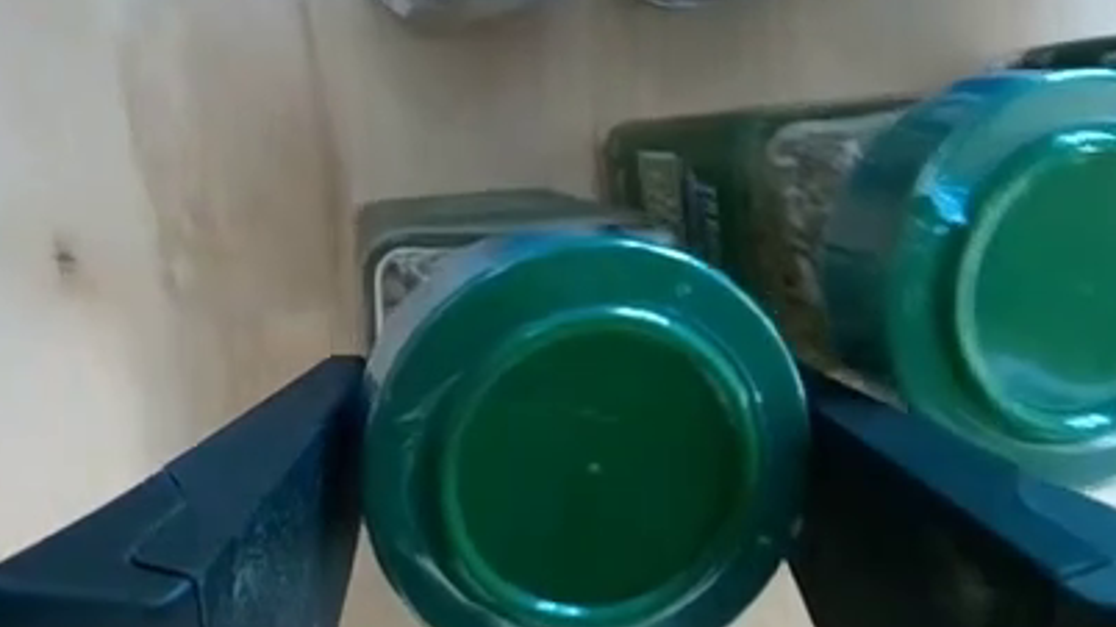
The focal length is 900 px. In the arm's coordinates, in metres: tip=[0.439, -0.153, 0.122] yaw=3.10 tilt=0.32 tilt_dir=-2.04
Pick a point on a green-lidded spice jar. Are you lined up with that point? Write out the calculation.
Green-lidded spice jar: at (581, 442)
Spot straight below the gripper: (564, 390)
Gap right in the picture ≈ -0.004 m
Gap up in the picture ≈ 0.001 m
Picture right, in the arm's axes = (cos(yaw), sin(yaw)) = (cos(3.10), sin(3.10)) = (-0.999, 0.042)
Picture up, in the arm's axes = (-sin(yaw), cos(yaw)) = (-0.042, -0.999)
Move = gap right × picture right + gap up × picture up = -0.004 × (-0.999, 0.042) + 0.001 × (-0.042, -0.999) = (0.004, -0.001) m
Goal = tip + move = (0.439, -0.153) + (0.004, -0.001) = (0.443, -0.154) m
Length of the move = √(0.004² + (-0.001)²) = 0.004 m
Lined up (within 0.02 m)? 0.004 < 0.02, so yes
